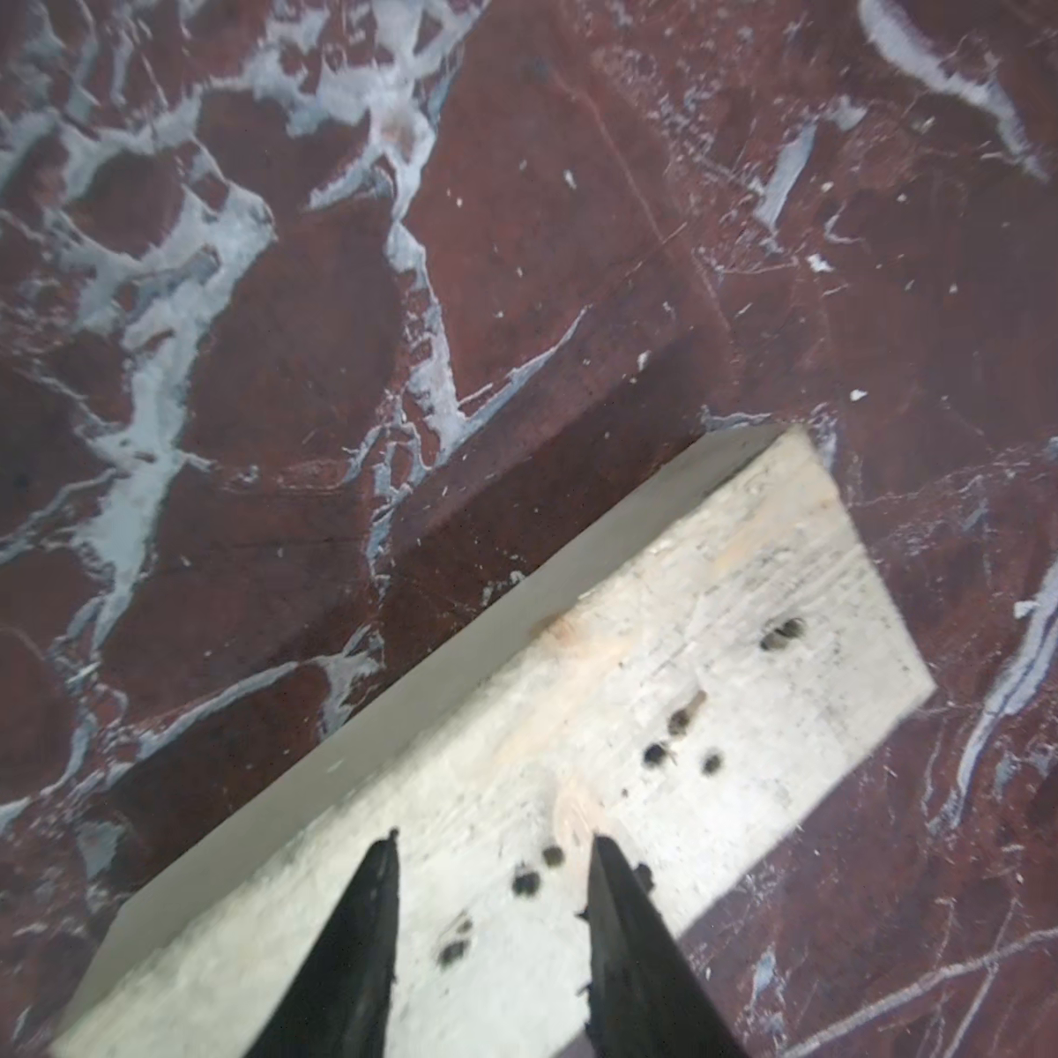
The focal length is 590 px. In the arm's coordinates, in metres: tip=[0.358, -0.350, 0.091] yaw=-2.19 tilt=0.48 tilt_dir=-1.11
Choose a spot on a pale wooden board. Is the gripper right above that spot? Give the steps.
Pale wooden board: pixel (524, 773)
Where the gripper would land: (453, 767)
Gap right in the image: about 0.016 m
Gap up in the image: about -0.003 m
Image right, in the arm's axes = (cos(yaw), sin(yaw)) = (cos(-2.19), sin(-2.19)) = (-0.580, -0.814)
Image up, in the arm's axes = (-sin(yaw), cos(yaw)) = (0.814, -0.580)
Move = gap right * image right + gap up * image up = 0.016 * (-0.580, -0.814) + (-0.003) * (0.814, -0.580) = (-0.012, -0.011) m
New position = tip + move = (0.358, -0.350) + (-0.012, -0.011) = (0.346, -0.361) m
Length of the move = sqrt((-0.012)^2 + (-0.011)^2) = 0.016 m
Lined up (within 0.02 m)? 0.016 < 0.02, so yes
